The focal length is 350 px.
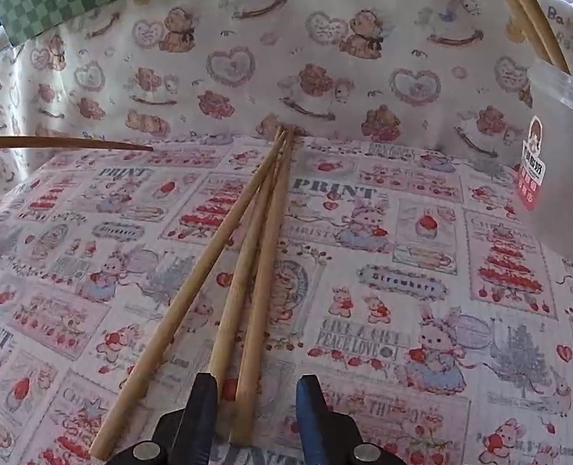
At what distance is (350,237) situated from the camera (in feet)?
0.613

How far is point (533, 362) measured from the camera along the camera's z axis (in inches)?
4.82

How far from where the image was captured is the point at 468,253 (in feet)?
0.569

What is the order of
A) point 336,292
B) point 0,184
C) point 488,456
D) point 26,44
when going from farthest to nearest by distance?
point 0,184
point 26,44
point 336,292
point 488,456

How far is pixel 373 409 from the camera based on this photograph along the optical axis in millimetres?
117

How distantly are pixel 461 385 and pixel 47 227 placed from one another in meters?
0.284

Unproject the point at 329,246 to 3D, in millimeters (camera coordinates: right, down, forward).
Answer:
(22, 7, 183)

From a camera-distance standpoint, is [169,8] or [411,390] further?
[169,8]

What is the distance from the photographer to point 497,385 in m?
0.117

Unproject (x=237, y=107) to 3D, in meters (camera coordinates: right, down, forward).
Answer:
(-0.037, -0.101, 0.267)

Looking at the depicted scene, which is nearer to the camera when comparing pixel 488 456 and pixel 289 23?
pixel 488 456

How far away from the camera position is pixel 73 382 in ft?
0.427

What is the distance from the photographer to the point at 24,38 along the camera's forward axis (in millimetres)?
221

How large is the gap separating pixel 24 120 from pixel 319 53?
1.049 ft

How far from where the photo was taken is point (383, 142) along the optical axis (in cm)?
26.1

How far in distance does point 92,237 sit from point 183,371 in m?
0.127

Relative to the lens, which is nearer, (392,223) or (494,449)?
(494,449)

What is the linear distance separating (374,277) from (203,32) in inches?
8.09

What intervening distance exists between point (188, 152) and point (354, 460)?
0.262 meters

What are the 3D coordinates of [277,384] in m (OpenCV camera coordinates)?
(-0.003, 0.059, 0.128)

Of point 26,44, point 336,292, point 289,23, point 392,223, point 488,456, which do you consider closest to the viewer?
point 488,456

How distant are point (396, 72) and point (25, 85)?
348 millimetres

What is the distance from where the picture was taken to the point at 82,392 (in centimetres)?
12.6
